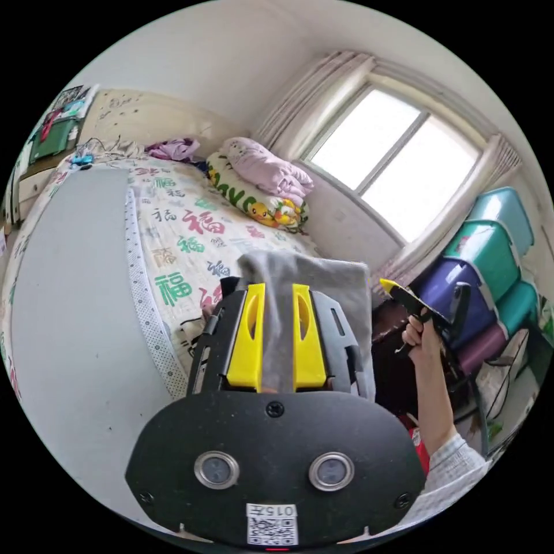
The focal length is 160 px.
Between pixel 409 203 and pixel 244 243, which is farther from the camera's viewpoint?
pixel 409 203

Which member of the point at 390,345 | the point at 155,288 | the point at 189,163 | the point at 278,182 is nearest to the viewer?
the point at 155,288

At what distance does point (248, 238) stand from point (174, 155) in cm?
139.0

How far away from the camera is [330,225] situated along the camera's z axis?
1.549 metres

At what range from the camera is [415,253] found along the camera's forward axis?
1024 millimetres

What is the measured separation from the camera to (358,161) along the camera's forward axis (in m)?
1.403

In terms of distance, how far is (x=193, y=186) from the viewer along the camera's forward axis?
3.316 feet

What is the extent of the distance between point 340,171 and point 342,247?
947 mm

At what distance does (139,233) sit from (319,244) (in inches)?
60.12

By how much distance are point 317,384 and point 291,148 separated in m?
2.046

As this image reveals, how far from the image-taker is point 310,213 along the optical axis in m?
1.618

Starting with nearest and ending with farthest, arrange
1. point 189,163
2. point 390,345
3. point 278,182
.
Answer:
point 390,345
point 278,182
point 189,163

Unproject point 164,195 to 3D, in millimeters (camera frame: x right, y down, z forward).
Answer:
(-674, -505, 729)

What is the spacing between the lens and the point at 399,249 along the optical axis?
1.232m

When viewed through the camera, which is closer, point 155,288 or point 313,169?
point 155,288

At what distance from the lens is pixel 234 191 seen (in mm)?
1137

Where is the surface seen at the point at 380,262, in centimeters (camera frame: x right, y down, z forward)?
(95.1, -18.5, 134.4)

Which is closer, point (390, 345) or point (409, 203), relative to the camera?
point (390, 345)

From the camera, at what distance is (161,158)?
3.495 ft

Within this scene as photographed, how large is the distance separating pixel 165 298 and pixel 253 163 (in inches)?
45.88

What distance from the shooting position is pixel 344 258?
5.009ft

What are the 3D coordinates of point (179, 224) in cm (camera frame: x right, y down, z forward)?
(-46.6, -26.7, 64.6)

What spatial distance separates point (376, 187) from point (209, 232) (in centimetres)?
171.3
